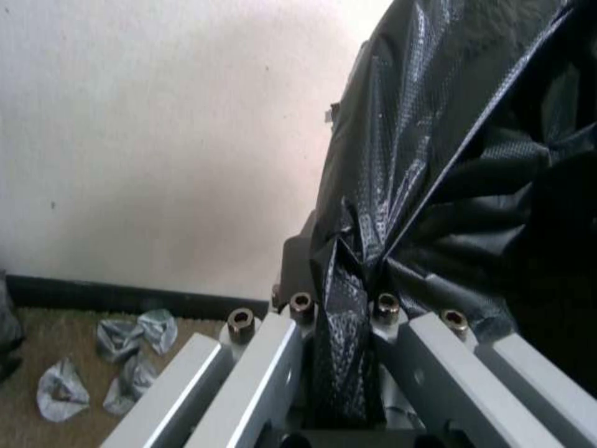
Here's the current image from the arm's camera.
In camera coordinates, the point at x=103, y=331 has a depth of 45 cm.
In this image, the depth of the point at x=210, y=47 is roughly 26 cm.
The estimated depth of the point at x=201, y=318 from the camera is 54 cm.
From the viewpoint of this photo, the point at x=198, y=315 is 53 cm away.
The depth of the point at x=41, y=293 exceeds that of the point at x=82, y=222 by 6 cm.
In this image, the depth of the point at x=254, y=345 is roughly 8 cm.
